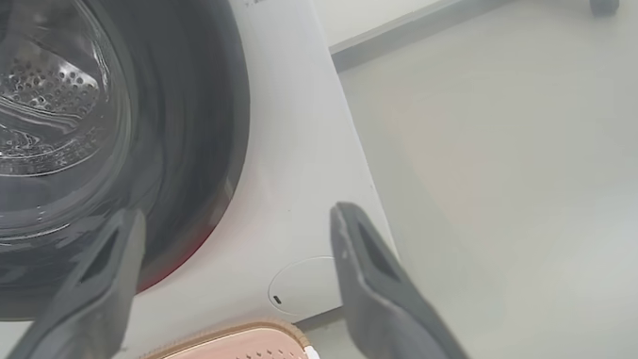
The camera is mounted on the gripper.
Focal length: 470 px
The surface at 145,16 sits 29.6 centimeters from the camera.
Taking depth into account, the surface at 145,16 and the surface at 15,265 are 30.5 centimeters apart.
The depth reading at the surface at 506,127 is 78.4 centimeters.
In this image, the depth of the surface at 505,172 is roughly 71.9 centimeters.
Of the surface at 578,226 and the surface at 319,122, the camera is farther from the surface at 578,226.
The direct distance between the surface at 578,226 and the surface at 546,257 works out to 5.9 centimeters.
